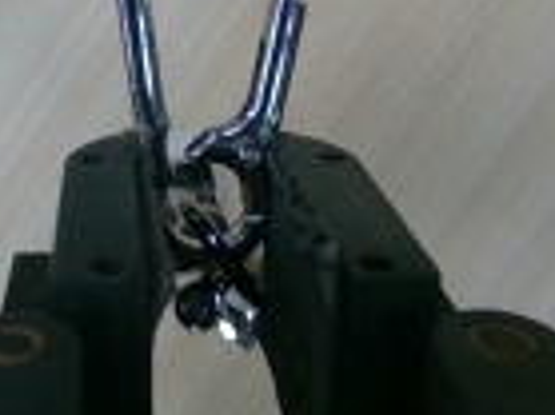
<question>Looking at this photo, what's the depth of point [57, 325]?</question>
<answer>About 3 inches</answer>
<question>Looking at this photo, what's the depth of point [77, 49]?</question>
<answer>About 10 inches</answer>
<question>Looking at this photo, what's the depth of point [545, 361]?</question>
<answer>About 3 inches</answer>
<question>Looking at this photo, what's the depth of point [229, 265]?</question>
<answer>About 4 inches</answer>
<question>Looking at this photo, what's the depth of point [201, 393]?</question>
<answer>About 10 inches</answer>
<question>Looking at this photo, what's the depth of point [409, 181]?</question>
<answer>About 10 inches</answer>
